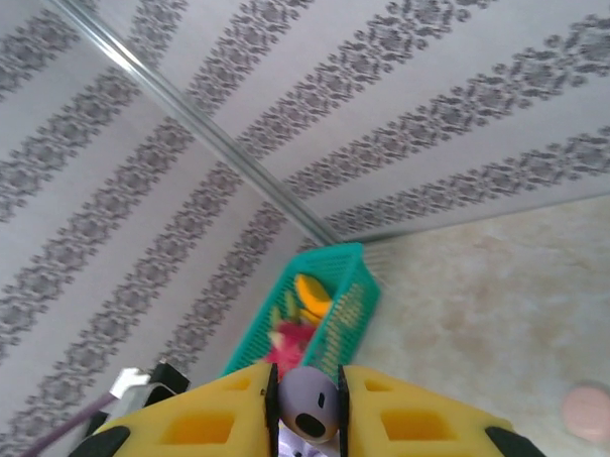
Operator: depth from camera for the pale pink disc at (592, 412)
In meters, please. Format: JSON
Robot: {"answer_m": 0.360}
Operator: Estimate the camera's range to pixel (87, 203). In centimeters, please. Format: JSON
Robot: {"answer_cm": 71.4}
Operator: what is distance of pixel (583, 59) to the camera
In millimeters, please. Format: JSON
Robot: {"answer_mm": 418}
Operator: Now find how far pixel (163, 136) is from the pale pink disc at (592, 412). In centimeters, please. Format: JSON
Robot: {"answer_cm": 79.5}
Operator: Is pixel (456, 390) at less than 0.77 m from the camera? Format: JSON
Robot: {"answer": true}
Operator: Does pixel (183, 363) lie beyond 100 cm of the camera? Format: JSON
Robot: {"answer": false}
